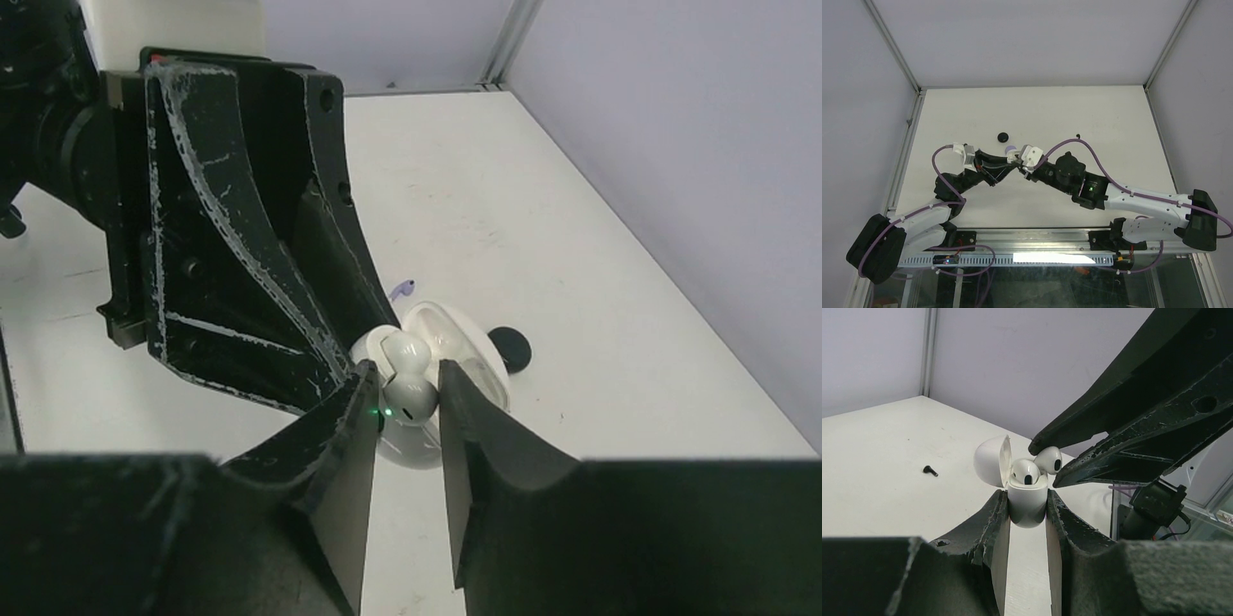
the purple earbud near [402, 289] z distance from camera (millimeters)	501
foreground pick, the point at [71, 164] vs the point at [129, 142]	point at [129, 142]
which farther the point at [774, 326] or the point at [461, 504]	point at [774, 326]
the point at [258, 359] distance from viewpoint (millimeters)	168
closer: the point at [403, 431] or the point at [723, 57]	point at [403, 431]
